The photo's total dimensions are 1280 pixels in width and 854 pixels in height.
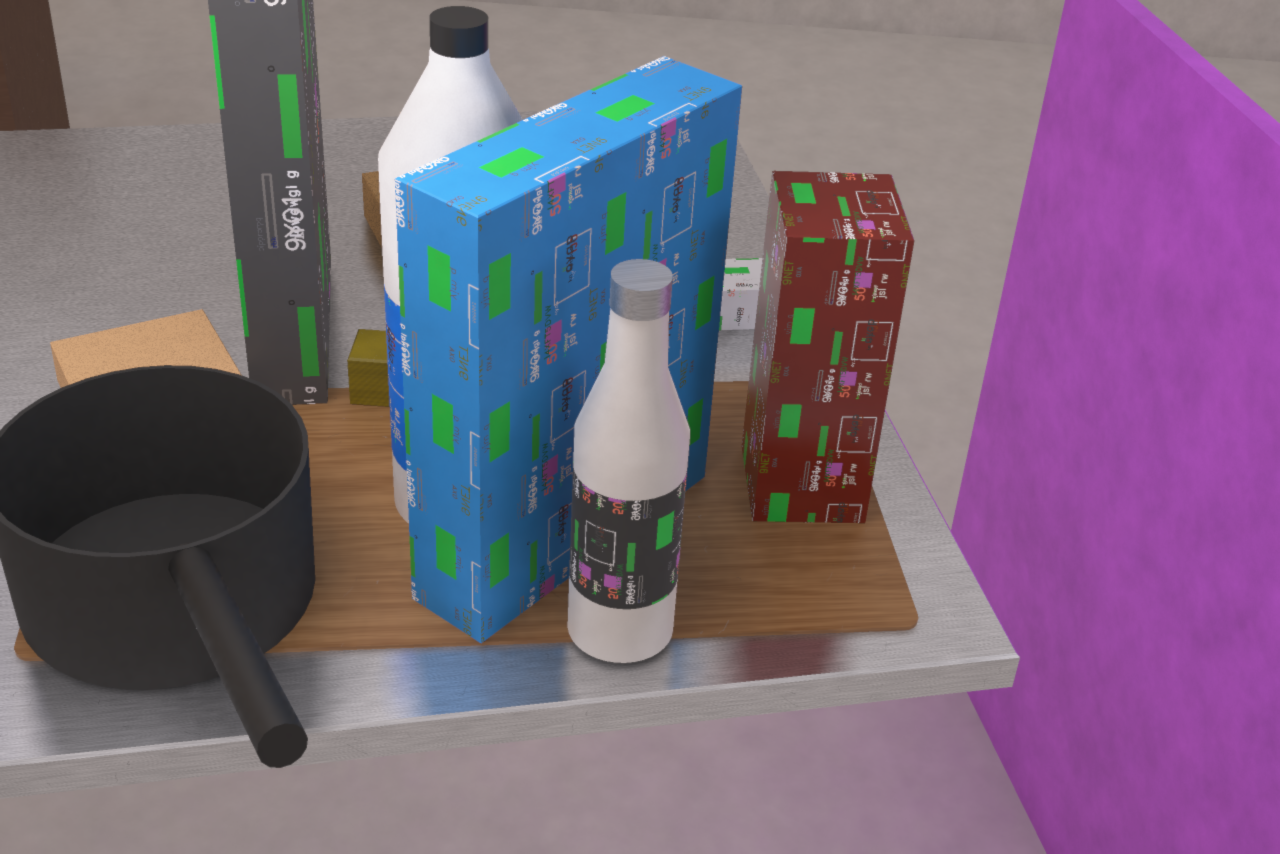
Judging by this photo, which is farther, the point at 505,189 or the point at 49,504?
the point at 49,504

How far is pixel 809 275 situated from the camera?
2.940 ft

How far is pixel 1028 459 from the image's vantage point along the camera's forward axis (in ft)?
5.471

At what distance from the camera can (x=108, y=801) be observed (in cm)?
168.6

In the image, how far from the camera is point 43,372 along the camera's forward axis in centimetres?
109.3

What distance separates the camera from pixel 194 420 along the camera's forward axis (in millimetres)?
956

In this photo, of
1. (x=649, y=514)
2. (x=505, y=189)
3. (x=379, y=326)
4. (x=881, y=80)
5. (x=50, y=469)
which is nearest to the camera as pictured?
(x=505, y=189)

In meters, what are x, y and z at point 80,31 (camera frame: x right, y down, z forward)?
(-1.129, -0.798, 3.265)

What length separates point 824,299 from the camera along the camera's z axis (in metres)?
0.906

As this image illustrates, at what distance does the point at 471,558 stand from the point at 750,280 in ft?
1.280

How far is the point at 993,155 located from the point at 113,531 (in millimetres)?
2357

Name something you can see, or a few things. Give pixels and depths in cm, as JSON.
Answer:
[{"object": "bottle", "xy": [629, 479], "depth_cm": 81.9}, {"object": "pot", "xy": [154, 494], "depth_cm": 98.2}]

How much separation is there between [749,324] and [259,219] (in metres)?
0.370

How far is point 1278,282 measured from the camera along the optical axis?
121.0 centimetres

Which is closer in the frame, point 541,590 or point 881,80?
point 541,590

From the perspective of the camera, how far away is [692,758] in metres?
1.777

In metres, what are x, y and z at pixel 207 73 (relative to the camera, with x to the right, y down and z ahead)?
(-0.839, -0.685, 3.136)

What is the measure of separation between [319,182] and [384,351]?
0.128 m
